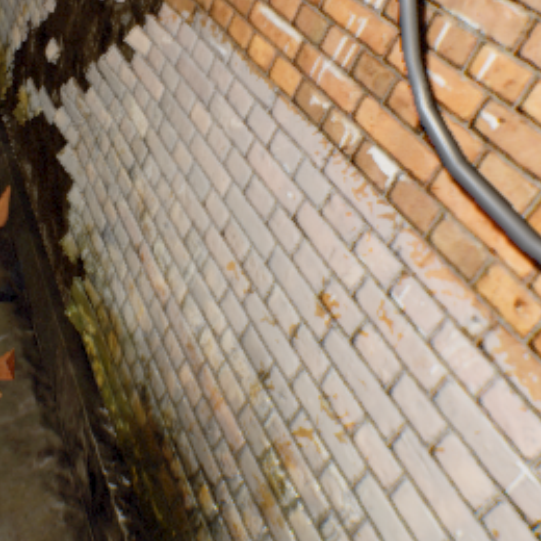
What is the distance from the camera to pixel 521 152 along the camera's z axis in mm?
1539

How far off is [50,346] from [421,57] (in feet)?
7.80

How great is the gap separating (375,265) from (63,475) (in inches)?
71.5

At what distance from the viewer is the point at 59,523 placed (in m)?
2.81

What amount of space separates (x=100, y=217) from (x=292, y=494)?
5.08 feet

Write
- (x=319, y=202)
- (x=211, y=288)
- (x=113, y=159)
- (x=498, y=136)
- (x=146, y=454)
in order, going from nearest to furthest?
(x=498, y=136) → (x=319, y=202) → (x=211, y=288) → (x=146, y=454) → (x=113, y=159)

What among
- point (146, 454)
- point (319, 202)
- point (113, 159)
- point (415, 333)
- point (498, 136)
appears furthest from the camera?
point (113, 159)

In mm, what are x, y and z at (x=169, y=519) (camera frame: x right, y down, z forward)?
(-396, 874, 2622)

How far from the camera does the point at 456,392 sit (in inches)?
67.3

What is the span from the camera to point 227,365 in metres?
2.36

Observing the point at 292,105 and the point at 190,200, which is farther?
the point at 190,200

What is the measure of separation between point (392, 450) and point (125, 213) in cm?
155

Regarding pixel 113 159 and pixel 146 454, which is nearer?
pixel 146 454

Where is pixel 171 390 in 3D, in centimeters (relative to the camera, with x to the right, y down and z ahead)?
(-39, 43, 262)

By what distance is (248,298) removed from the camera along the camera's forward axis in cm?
227

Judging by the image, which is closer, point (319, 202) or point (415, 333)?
point (415, 333)

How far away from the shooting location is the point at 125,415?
2.88 metres

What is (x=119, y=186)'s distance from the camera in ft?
9.73

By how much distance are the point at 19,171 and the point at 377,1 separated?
9.19 ft

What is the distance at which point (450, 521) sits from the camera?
174 centimetres

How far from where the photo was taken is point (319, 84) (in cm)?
198

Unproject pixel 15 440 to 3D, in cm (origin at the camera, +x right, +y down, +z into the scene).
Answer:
(-115, 75, 300)

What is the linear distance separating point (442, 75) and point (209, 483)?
154 cm
